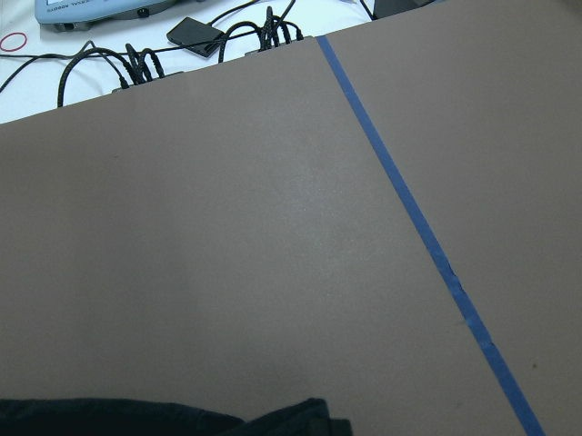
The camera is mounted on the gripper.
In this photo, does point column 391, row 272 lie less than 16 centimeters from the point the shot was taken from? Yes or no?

no

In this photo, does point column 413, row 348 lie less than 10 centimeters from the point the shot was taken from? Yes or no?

no

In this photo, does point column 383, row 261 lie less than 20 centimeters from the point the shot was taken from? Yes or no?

no

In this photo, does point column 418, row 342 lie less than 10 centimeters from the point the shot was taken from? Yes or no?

no

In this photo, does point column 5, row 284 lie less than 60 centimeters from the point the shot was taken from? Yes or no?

yes

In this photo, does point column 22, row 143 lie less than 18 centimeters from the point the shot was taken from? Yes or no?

no

